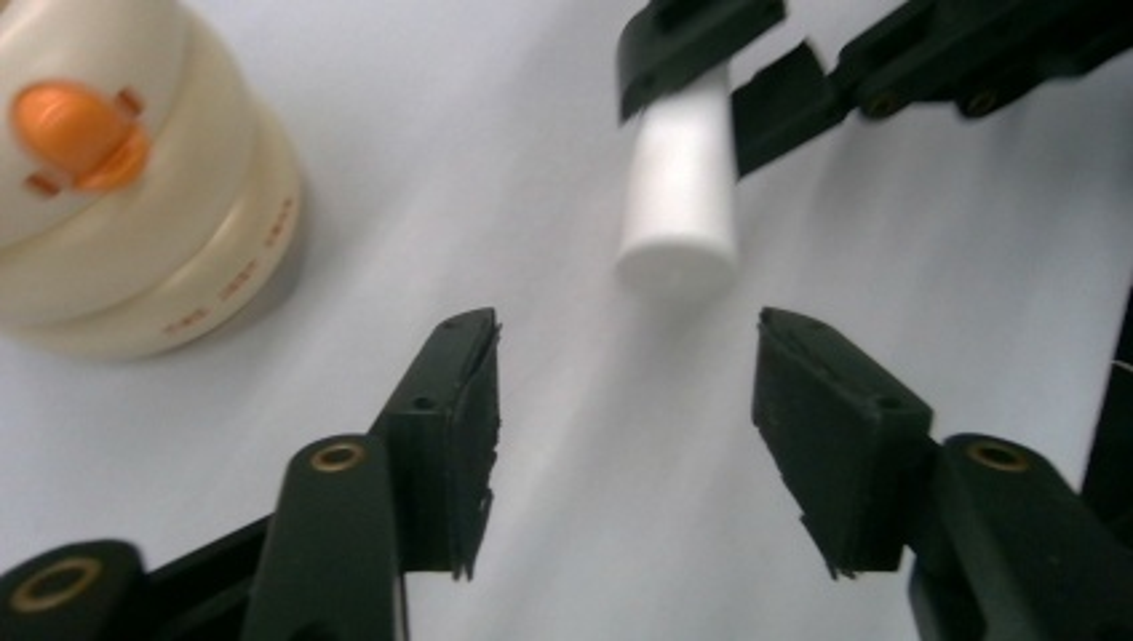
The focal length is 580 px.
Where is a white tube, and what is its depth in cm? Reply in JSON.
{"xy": [677, 257], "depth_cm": 12.1}
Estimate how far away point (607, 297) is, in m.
0.196
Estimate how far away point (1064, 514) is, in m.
0.057
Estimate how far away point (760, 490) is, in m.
0.176
